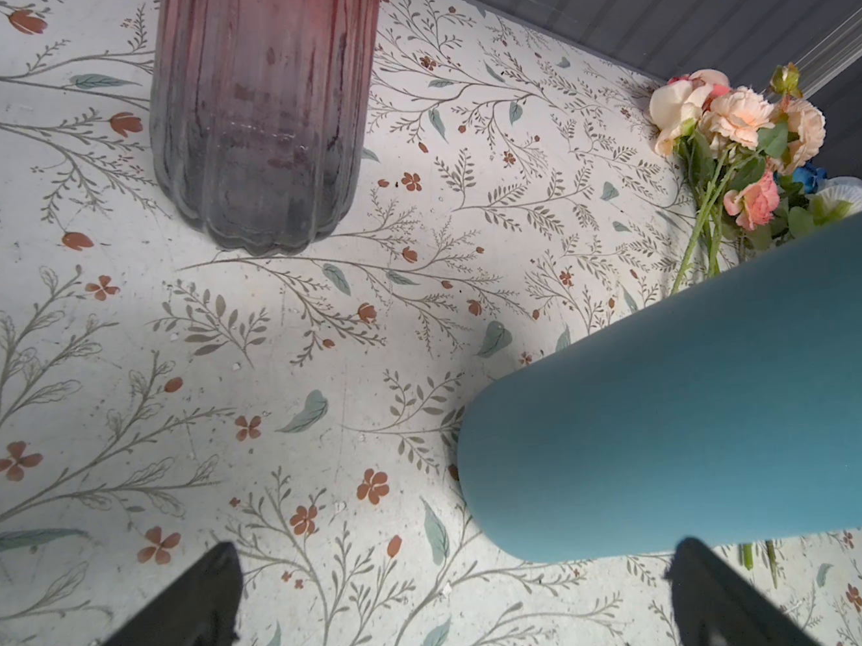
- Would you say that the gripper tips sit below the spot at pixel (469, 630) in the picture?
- no
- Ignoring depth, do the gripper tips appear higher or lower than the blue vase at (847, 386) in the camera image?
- lower
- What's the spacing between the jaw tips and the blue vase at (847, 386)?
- 97 millimetres
